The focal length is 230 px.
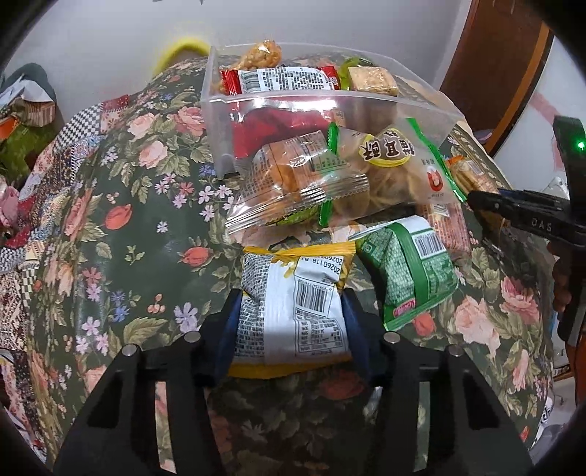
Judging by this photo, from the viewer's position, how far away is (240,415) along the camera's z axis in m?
0.08

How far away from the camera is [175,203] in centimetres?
16.4

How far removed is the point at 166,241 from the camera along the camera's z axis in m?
0.15

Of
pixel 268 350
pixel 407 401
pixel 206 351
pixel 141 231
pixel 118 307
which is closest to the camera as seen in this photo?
pixel 407 401

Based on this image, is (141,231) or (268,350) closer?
(268,350)

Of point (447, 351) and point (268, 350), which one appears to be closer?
point (447, 351)

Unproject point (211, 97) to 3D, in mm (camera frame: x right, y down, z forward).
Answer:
(-50, -85, 112)

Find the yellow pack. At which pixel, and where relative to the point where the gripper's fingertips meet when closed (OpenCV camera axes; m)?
(293, 311), offset (0.000, 0.000, -0.030)

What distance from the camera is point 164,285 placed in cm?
13.1

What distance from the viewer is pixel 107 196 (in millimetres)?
153

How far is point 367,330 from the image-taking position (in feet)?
0.27

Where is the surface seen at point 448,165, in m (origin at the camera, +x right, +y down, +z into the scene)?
(0.166, -0.076, 0.192)

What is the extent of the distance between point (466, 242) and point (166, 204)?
23.5 centimetres

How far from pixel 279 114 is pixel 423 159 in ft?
0.33

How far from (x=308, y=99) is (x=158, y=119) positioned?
189 mm

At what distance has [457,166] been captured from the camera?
0.591 ft

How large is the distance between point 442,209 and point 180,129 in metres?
0.26

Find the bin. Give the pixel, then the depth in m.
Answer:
(311, 106), 0.137 m

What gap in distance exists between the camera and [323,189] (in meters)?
0.12
